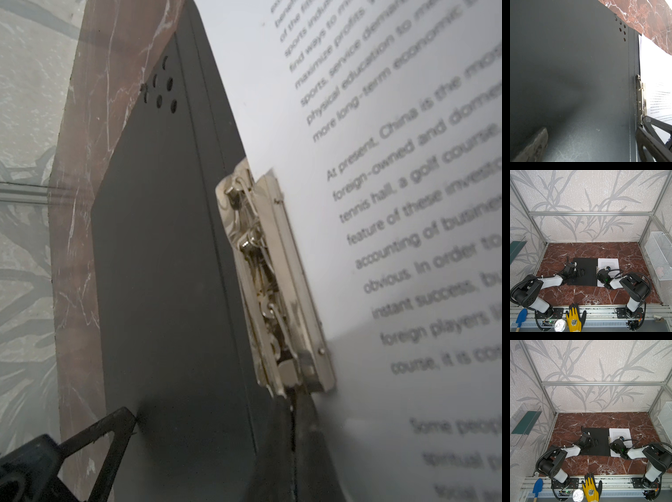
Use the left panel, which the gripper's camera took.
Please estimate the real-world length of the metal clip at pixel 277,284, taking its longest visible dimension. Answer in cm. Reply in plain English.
Lengthwise, the metal clip at pixel 277,284 comes in at around 7.8 cm.
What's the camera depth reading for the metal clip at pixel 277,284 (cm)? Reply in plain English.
The metal clip at pixel 277,284 sits 10.0 cm from the camera.
